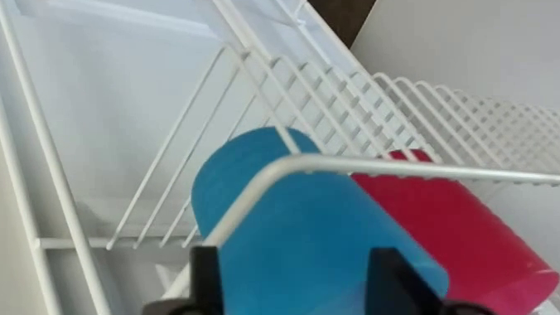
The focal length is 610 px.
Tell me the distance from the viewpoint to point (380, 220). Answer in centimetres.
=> About 19.4 cm from the camera.
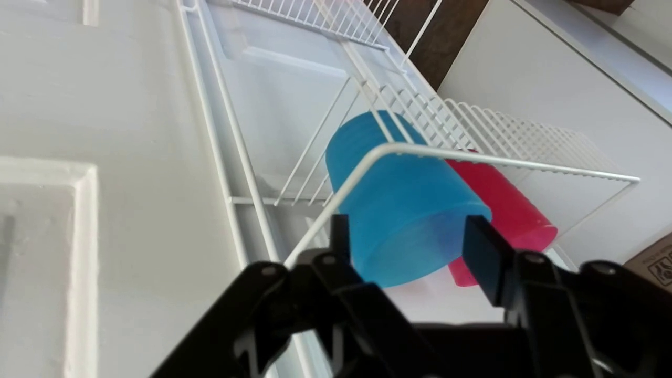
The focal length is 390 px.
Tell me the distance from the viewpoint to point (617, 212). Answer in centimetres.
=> About 82.9 cm from the camera.
